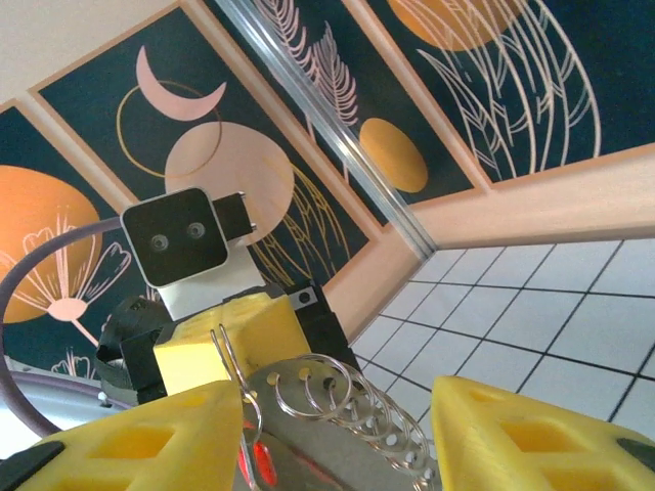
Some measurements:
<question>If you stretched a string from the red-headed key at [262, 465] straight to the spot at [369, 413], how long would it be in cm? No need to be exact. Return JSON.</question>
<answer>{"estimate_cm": 3}</answer>
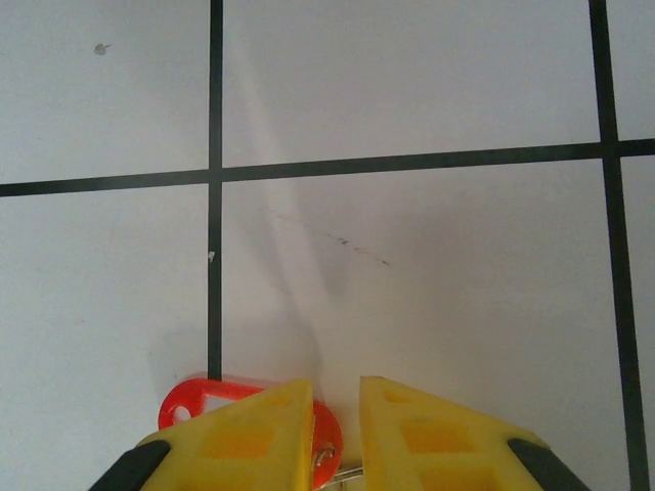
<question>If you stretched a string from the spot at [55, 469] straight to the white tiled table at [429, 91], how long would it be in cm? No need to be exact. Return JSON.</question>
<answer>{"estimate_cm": 14}</answer>
